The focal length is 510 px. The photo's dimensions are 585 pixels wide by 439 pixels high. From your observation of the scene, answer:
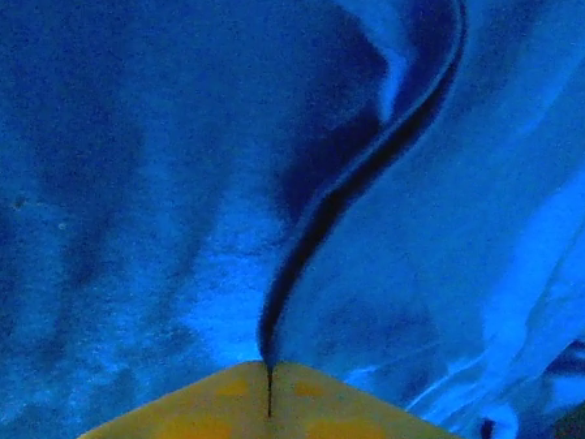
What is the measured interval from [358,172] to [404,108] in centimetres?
1.7

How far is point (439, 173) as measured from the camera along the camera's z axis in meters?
0.13

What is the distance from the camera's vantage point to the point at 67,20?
6.1cm

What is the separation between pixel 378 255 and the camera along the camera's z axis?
135mm

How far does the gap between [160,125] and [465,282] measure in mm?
136

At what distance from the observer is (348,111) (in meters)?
0.10

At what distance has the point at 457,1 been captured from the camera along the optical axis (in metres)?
0.10

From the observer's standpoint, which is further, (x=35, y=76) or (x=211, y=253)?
(x=211, y=253)

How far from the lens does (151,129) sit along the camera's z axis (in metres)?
0.08

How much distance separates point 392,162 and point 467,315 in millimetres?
111

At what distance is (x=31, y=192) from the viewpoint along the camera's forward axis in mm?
72

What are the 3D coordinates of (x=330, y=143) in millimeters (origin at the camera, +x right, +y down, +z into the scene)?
(8, -15, 103)

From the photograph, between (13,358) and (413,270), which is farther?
(413,270)

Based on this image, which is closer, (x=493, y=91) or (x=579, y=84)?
(x=493, y=91)

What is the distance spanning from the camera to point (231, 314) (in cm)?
11.4

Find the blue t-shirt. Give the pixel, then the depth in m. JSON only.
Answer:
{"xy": [171, 150], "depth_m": 0.083}

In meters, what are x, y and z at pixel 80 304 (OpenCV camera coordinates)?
(-0.037, 0.015, 0.087)
